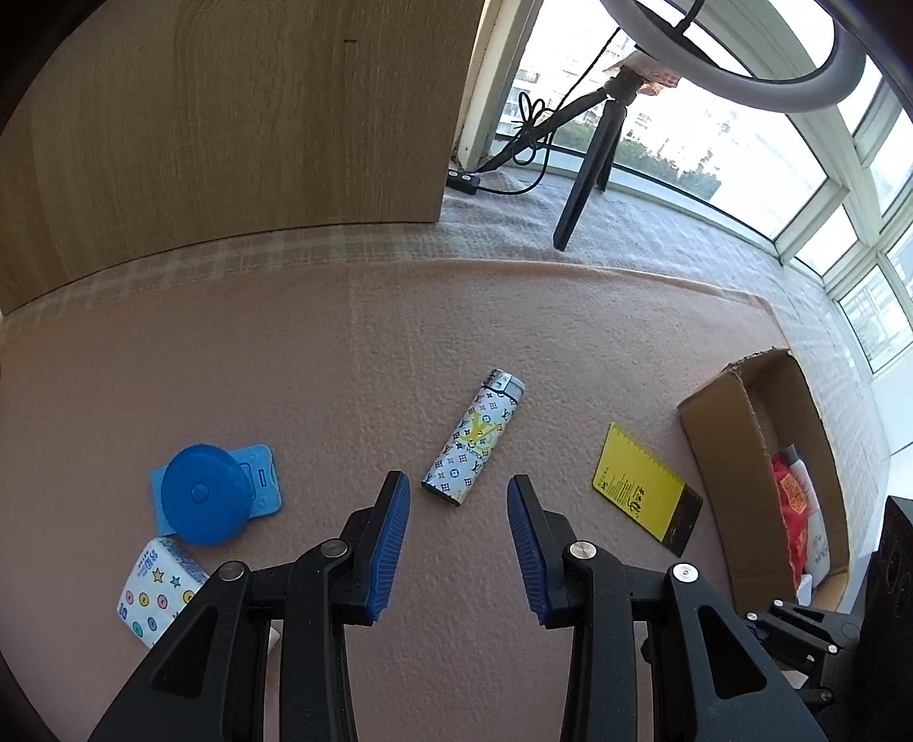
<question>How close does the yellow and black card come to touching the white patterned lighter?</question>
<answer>approx. 6.4 cm</answer>
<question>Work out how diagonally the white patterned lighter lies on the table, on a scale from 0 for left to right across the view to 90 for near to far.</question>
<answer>approx. 60 deg</answer>
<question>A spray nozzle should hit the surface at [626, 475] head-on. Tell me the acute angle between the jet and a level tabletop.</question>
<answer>approx. 89 deg</answer>
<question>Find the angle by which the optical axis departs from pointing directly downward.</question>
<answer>approx. 32 deg</answer>
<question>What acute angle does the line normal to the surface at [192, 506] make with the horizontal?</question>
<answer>approx. 87 deg</answer>
